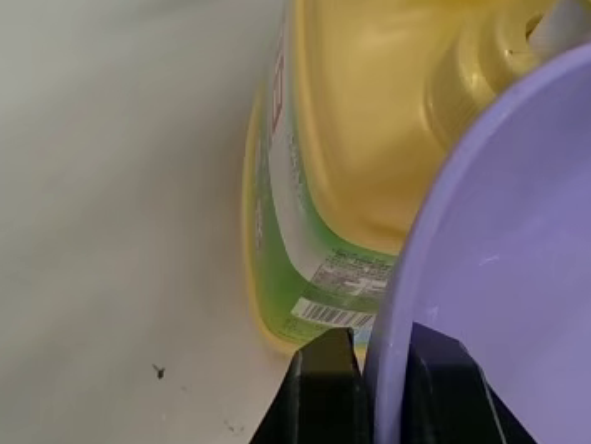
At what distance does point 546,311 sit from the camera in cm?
12.4

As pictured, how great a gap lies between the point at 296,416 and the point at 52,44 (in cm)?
28.4

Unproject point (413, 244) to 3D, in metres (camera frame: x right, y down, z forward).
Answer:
(0.014, 0.003, 0.080)

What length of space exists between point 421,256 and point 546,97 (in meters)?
0.036

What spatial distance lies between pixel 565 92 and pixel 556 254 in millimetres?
38

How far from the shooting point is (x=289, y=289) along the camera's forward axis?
208 millimetres

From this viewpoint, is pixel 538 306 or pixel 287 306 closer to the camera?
pixel 538 306

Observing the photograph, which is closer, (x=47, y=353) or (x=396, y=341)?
(x=396, y=341)

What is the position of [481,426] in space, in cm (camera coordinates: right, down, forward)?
(1.9, 2.1, 6.6)

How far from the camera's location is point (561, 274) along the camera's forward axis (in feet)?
0.411

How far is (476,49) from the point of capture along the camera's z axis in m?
0.145

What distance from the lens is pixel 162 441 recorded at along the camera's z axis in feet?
0.777

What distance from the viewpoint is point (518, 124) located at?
9.7 centimetres

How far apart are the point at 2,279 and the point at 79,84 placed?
9.6 centimetres

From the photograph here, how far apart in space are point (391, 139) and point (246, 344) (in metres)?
0.127

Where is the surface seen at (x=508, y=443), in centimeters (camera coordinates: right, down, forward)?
(2.2, 2.3, 6.5)

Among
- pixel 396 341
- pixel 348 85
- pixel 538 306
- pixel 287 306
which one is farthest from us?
pixel 287 306

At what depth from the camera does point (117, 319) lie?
255 millimetres

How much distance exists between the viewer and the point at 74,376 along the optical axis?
0.798 ft

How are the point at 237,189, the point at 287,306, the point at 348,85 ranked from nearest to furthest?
the point at 348,85 < the point at 287,306 < the point at 237,189

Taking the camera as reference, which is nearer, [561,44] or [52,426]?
[561,44]

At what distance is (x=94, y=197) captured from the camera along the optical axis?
27.8cm
